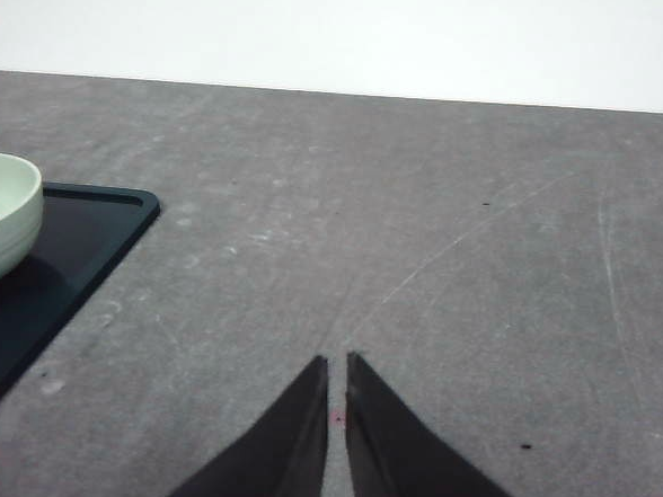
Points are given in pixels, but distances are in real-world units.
[request] Please estimate how far the spot at pixel <417, 200> lies from the spot at pixel <263, 334>.
[reply] roughly 21.1 cm
[request] Who's closer to the camera, the spot at pixel <195, 389> or the spot at pixel <222, 78>?
[reply] the spot at pixel <195, 389>
[request] If I'm looking through this camera, how far away is the spot at pixel <1, 140>?
[reply] roughly 53.7 cm
[request] At what distance from the camera does the spot at pixel <513, 68> appear?
[reply] roughly 66.6 cm
